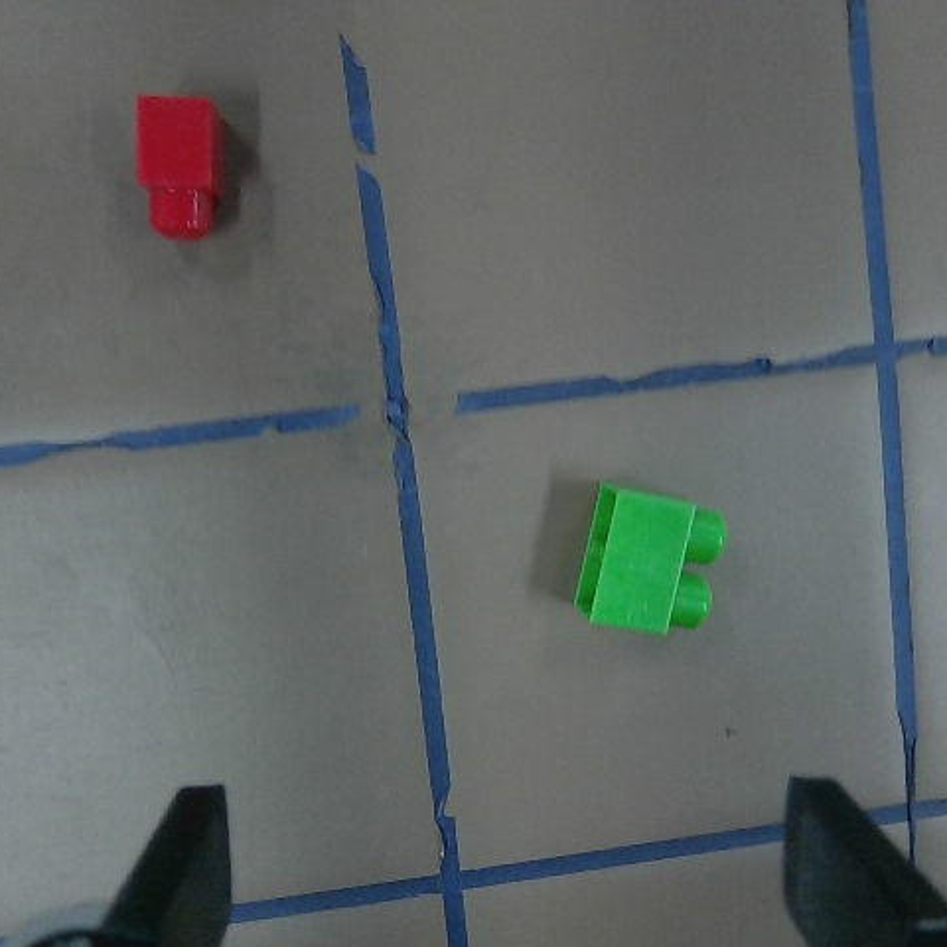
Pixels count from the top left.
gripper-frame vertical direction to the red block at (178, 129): Up.
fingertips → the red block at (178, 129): 32 cm.
